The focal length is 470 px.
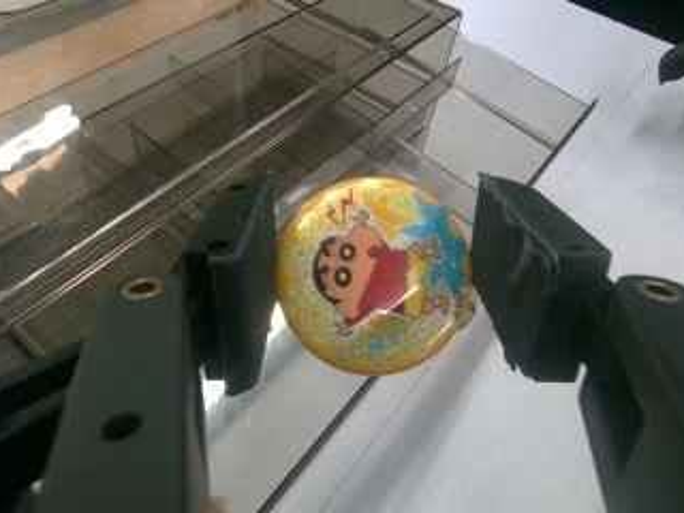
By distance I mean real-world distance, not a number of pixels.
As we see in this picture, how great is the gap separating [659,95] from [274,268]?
427 millimetres

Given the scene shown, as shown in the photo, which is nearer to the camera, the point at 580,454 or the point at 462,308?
the point at 462,308

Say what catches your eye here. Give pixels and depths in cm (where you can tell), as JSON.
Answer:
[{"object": "badge", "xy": [377, 276], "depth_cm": 9.3}, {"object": "box", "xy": [107, 161]}]

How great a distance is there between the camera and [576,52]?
414mm

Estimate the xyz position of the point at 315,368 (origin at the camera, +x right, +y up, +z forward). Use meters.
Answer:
(-0.013, -0.054, 0.224)

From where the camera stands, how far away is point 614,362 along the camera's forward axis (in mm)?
72

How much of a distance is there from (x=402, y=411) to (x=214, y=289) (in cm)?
15.9

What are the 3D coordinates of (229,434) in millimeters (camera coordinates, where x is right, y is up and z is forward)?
(-49, -78, 203)

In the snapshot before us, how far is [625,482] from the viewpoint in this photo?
64 millimetres

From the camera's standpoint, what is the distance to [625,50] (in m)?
0.43

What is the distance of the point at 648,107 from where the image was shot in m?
0.38

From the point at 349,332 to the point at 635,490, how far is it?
52mm

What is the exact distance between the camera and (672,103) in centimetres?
38.2

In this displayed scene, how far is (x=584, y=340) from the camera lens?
7.9 cm

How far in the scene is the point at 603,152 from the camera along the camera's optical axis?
33.6cm

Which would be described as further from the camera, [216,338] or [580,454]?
[580,454]

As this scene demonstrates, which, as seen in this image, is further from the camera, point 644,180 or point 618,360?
point 644,180

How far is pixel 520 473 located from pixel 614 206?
19.3 cm
